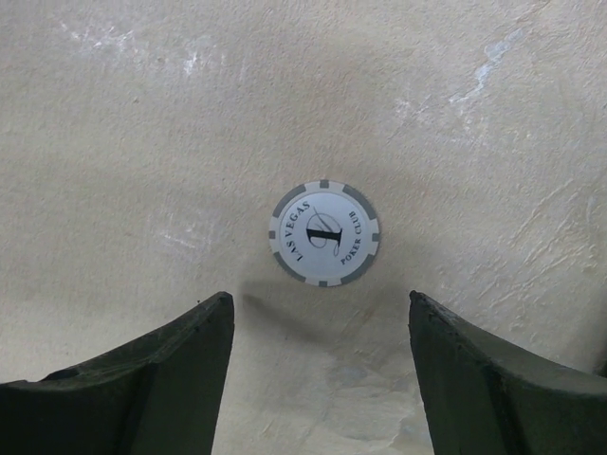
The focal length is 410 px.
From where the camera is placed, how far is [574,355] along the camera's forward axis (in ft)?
0.514

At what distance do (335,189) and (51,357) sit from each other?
141mm

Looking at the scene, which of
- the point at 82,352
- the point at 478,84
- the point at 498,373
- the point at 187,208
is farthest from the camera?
the point at 82,352

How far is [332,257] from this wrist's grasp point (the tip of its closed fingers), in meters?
0.019

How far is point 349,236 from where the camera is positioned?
152mm

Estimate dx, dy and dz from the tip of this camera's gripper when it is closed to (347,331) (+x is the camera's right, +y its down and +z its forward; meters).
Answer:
(0.011, 0.013, 0.015)

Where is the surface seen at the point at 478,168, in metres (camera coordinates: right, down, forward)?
(0.061, -0.021, 0.141)

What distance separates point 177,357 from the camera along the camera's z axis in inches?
3.63

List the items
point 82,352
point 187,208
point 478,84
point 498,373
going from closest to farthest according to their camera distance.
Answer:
point 498,373
point 478,84
point 187,208
point 82,352

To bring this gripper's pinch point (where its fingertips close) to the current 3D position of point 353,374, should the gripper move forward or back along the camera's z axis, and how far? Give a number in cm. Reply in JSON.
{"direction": "forward", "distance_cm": 2.0}

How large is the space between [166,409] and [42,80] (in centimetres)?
12.4

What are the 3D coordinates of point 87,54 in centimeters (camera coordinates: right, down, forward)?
(-7.3, -5.8, 14.3)

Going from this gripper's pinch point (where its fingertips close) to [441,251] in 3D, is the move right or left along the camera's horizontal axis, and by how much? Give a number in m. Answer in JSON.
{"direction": "right", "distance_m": 0.045}

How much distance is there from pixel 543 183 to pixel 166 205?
0.136m

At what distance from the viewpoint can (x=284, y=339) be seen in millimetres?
166

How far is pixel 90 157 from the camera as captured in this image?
0.153 m

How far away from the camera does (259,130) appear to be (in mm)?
144

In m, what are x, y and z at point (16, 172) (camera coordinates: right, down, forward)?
(-0.106, -0.020, 0.157)

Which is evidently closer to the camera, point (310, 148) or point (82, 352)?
point (310, 148)

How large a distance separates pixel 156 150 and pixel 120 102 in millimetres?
19

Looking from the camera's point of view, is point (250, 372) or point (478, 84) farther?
point (250, 372)

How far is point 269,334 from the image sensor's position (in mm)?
166

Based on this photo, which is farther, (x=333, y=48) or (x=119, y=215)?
(x=119, y=215)

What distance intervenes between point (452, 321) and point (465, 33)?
0.299 feet

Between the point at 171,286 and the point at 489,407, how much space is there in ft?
0.410

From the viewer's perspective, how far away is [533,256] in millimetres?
147

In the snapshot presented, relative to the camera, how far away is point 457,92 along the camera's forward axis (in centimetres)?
13.5
